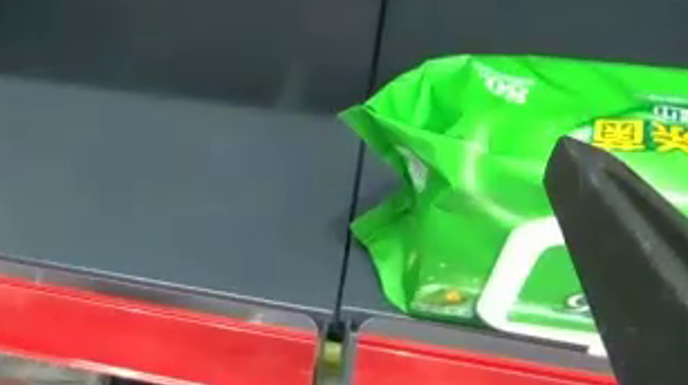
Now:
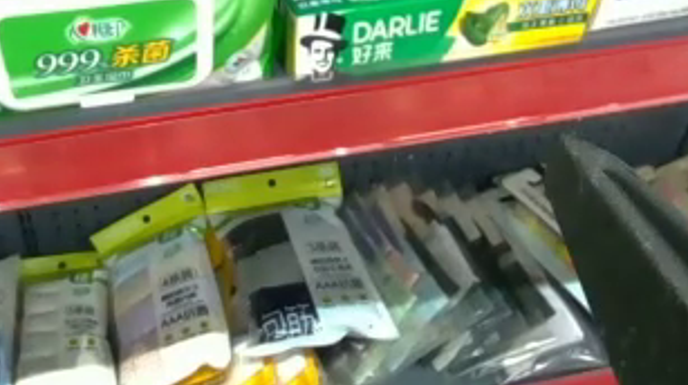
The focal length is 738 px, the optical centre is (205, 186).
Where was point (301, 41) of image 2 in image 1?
out of view
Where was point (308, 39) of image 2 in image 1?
out of view
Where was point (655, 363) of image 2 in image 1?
on the gripper
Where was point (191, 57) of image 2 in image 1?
out of view
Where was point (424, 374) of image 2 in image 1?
out of view
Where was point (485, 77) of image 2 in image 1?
out of view
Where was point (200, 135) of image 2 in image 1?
out of view
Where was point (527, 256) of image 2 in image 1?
out of view
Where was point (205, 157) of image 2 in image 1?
out of view
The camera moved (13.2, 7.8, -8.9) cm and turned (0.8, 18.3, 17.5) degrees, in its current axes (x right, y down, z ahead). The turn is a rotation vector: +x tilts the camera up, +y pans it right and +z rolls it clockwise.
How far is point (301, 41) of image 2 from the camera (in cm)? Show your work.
Match in image 1: out of view, so can't triangulate
Depth by eye ≈ 41.2 cm
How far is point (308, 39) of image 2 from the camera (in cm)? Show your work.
Match in image 1: out of view, so can't triangulate
Depth by eye ≈ 41.3 cm
